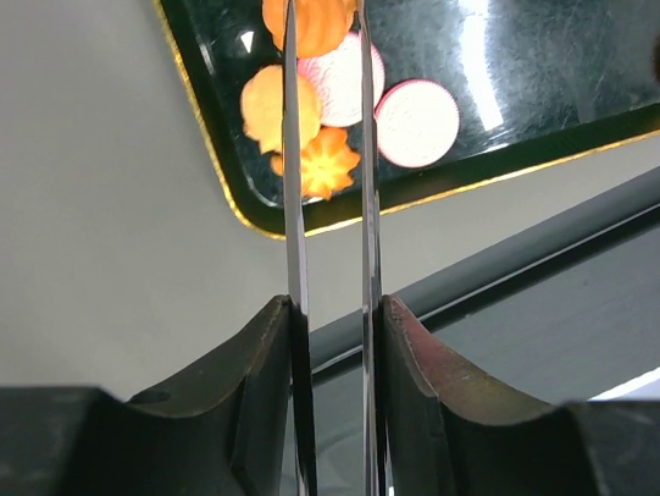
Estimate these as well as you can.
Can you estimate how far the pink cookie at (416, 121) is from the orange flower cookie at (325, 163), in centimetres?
About 5.2 centimetres.

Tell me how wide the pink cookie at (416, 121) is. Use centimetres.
4.4 centimetres, roughly.

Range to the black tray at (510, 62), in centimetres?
Somewhere near 24.7 centimetres.

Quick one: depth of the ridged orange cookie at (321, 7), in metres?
It's about 0.178 metres away.

